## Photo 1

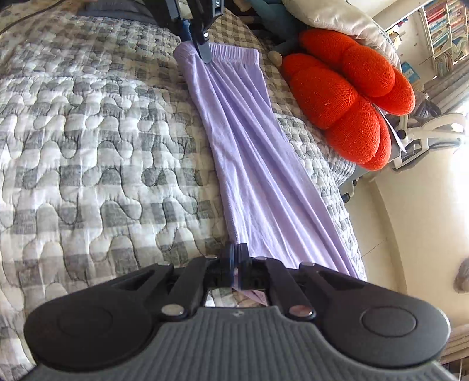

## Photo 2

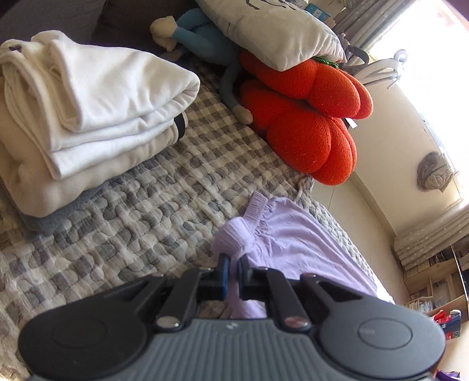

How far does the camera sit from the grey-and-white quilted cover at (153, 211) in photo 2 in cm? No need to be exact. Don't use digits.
twenty-four centimetres
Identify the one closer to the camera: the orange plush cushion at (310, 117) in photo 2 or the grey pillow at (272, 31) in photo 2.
the grey pillow
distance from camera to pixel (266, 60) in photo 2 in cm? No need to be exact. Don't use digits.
thirty-three centimetres
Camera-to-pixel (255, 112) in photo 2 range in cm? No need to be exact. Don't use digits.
forty-three centimetres
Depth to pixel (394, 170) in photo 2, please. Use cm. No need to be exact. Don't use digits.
one hundred seventy-six centimetres
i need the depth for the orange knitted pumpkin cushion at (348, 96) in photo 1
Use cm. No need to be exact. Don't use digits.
thirty-five centimetres
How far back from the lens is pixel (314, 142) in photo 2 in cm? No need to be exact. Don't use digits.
forty centimetres
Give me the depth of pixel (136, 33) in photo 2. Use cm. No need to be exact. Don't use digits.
thirty-two centimetres
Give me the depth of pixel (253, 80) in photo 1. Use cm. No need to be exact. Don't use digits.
twenty-six centimetres
